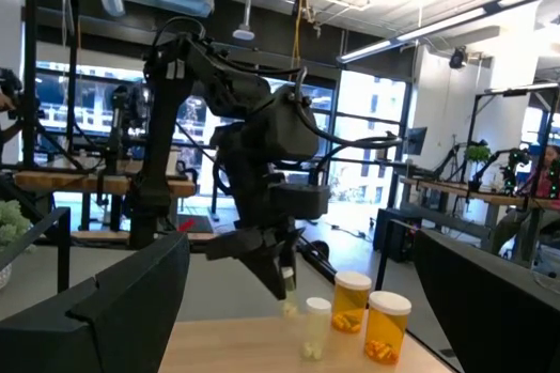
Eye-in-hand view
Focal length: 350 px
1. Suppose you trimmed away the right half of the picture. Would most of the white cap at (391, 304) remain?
No
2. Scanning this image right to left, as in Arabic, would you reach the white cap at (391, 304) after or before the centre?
Before
